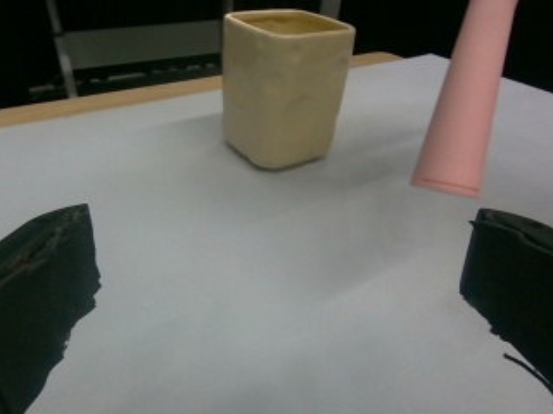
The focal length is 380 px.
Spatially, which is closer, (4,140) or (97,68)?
(4,140)

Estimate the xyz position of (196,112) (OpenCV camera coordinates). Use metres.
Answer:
(-0.089, -0.103, 0.405)

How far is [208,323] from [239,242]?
0.07 m

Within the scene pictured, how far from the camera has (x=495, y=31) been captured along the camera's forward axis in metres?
0.19

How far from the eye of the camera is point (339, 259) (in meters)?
0.25

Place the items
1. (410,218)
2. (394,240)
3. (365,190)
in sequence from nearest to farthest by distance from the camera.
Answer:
(394,240) < (410,218) < (365,190)

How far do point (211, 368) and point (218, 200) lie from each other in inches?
5.29

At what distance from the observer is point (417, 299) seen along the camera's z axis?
0.23 m

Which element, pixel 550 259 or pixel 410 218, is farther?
pixel 410 218

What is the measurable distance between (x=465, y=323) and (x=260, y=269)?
4.72 inches

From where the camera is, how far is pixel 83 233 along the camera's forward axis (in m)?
0.08

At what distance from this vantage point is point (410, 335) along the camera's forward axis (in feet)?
0.68

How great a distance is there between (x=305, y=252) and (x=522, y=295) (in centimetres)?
17.4

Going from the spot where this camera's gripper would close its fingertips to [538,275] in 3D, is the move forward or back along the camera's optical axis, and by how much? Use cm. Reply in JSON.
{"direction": "back", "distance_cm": 3.9}

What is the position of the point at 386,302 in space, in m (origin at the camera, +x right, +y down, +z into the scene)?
(0.063, 0.056, 0.224)

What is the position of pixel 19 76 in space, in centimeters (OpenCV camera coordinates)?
(-104.5, -53.2, 143.4)

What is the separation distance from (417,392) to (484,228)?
0.430 ft

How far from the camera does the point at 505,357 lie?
8.04 inches

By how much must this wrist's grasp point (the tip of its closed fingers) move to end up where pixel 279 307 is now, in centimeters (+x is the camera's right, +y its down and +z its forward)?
(0.2, 4.9, 9.8)

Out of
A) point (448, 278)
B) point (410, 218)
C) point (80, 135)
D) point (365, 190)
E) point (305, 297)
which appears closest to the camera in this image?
point (305, 297)

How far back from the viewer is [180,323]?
7.71 inches

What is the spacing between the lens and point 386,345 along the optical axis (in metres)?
0.20

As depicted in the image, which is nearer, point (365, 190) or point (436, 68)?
point (365, 190)

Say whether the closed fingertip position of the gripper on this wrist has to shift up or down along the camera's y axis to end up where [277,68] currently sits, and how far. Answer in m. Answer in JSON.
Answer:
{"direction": "up", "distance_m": 0.105}

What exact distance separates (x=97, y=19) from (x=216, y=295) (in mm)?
1636

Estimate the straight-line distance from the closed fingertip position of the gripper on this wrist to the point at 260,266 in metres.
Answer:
0.12

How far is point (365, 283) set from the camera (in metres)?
0.23
